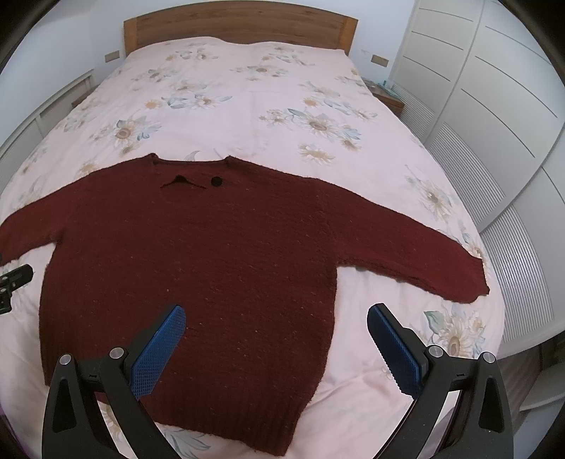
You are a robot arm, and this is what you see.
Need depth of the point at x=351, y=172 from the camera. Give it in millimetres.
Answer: That's 451 millimetres.
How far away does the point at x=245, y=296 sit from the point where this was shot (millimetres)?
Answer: It's roughly 253 millimetres from the lens.
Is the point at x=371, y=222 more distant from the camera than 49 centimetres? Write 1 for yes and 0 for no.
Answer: 0
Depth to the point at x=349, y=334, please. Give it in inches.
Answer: 10.8 inches or so.
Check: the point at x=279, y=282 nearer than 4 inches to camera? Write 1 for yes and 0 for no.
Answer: 0
